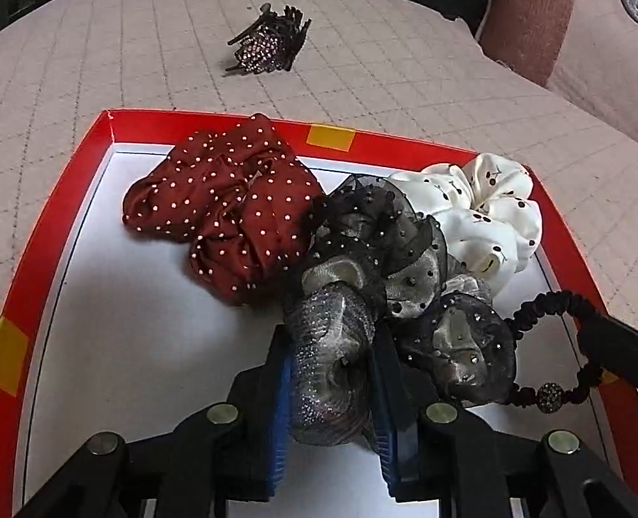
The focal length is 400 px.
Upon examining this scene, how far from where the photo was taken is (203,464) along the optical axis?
6.6 cm

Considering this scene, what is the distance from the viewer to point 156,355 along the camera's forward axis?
0.460ft

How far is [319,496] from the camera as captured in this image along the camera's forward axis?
0.393 feet

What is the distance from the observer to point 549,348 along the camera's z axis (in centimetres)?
17.8

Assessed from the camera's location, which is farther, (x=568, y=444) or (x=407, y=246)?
(x=407, y=246)

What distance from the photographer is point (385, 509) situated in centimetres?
12.1

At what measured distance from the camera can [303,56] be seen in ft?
1.033

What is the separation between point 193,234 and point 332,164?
98mm

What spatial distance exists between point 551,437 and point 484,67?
459 millimetres

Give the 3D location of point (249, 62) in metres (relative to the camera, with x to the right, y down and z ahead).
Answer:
(-0.053, -0.145, 0.267)

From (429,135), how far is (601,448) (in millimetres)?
238

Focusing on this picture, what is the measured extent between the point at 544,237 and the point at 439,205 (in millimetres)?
91

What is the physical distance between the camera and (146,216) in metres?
0.147

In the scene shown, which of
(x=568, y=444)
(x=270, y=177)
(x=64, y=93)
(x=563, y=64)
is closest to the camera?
(x=568, y=444)

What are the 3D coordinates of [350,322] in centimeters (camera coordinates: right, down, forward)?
(0.8, 1.7, 10.6)

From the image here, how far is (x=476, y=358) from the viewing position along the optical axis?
111mm

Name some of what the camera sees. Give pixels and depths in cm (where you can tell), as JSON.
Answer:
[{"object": "thin black beaded hair tie", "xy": [554, 359]}, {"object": "white patterned scrunchie", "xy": [495, 209], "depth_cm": 18.2}, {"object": "red dotted scrunchie", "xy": [229, 216], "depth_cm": 14.9}, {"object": "grey-black sheer scrunchie", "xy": [372, 274], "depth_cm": 11.5}, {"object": "red-rimmed white tray", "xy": [14, 294], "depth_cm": 11.6}]

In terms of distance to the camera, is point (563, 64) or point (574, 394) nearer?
point (574, 394)
